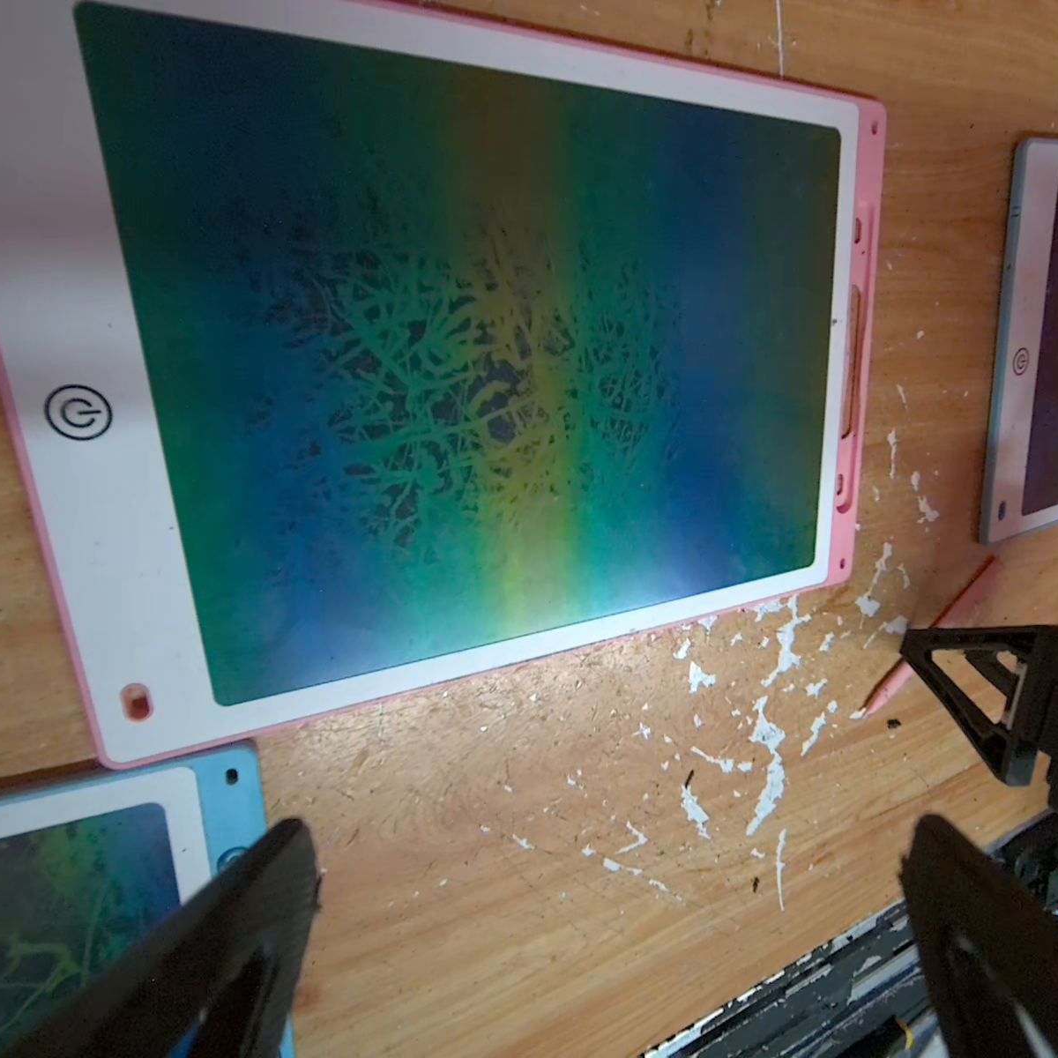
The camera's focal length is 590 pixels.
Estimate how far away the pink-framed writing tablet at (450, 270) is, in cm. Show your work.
Real size ≈ 27.8 cm
Edges: (3, 388), (856, 164)
Size in pixels = √((856 − 3)² + (388 − 164)²) = 882 px
Distance = focal length × real size / size in pixels = 590 × 27.8 / 882 = 18.6 cm
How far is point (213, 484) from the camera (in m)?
0.163
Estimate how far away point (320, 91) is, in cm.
15.5
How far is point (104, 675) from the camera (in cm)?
16.0
